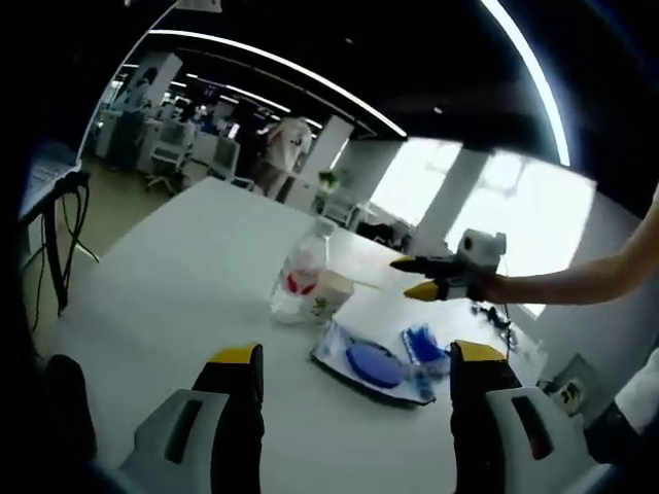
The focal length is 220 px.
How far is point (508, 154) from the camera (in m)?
2.315
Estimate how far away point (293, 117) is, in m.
2.237
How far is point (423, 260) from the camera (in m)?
0.368
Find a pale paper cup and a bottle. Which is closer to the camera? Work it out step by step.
Pale paper cup: pixel (335, 288), depth ≈ 35.3 cm
Bottle: pixel (307, 259), depth ≈ 29.6 cm
Depths: 29.6 < 35.3
Closer: bottle
